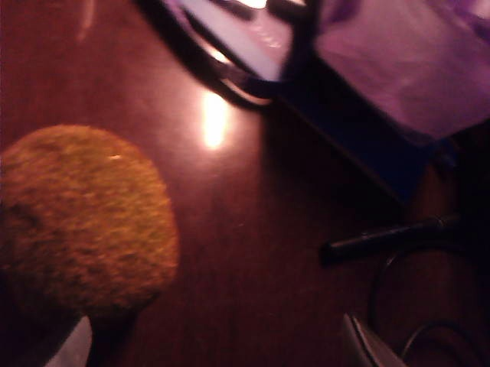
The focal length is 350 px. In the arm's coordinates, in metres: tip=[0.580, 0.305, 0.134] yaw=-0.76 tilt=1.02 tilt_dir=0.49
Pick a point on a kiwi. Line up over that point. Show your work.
Kiwi: pixel (84, 219)
Going straight down, the gripper lands at: (159, 319)
Offset right in the picture ≈ -0.038 m
Offset up in the picture ≈ 0.026 m
Picture right, in the arm's axes = (cos(yaw), sin(yaw)) = (cos(-0.76), sin(-0.76)) = (0.725, -0.689)
Picture up, in the arm's axes = (-sin(yaw), cos(yaw)) = (0.689, 0.725)
Move = offset right · picture right + offset up · picture up = -0.038 · (0.725, -0.689) + 0.026 · (0.689, 0.725) = (-0.010, 0.045) m
Target = tip + move = (0.580, 0.305) + (-0.010, 0.045) = (0.570, 0.350) m
Length of the move = √((-0.010)² + 0.045²) = 0.046 m
Lined up to begin with (within 0.02 m)? 0.046 ≥ 0.02, so no
